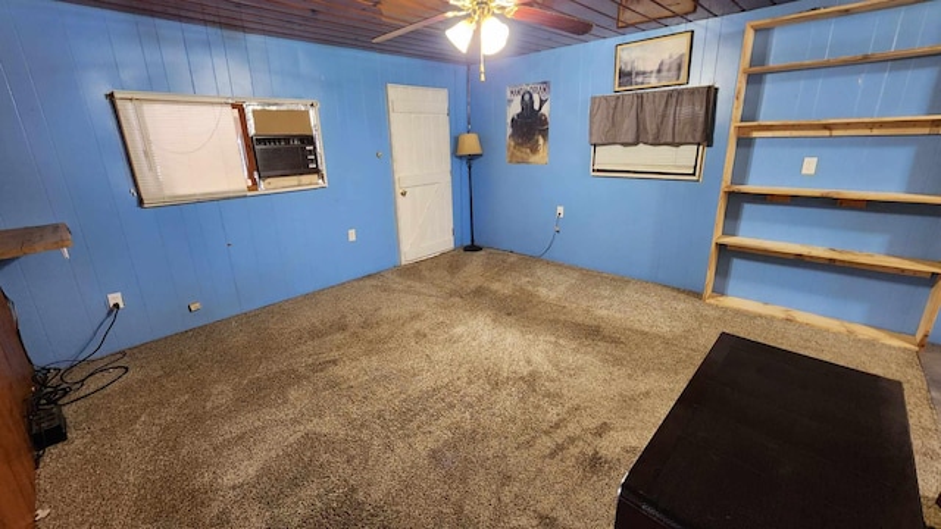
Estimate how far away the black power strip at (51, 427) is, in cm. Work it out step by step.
Edge pixels: (45, 404), (45, 448)
Real span ~ 21.7 cm
Span in the image = 448 - 404 = 44 px
Focal length ~ 400 px
Distance from the camera = focal length * real span / span in the image = 400 * 21.7 / 44 = 197.3 cm
